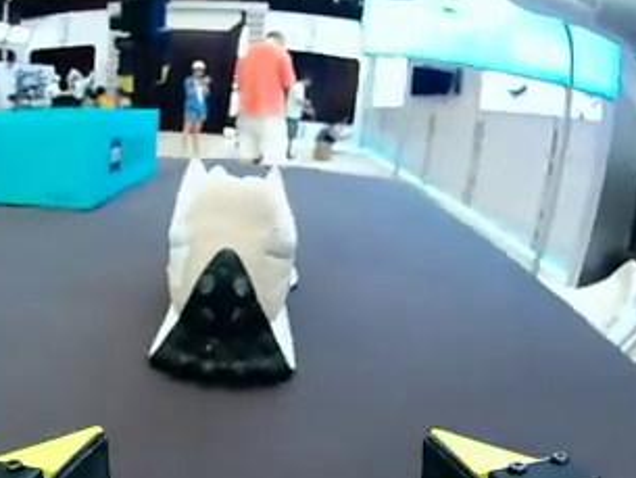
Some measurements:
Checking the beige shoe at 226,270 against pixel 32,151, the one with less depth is the beige shoe at 226,270.
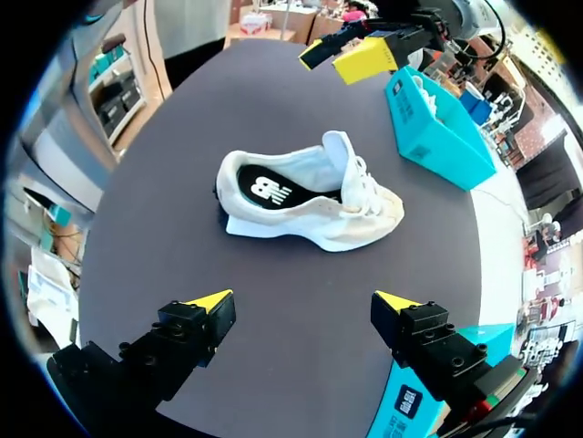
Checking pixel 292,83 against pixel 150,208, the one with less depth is pixel 150,208.
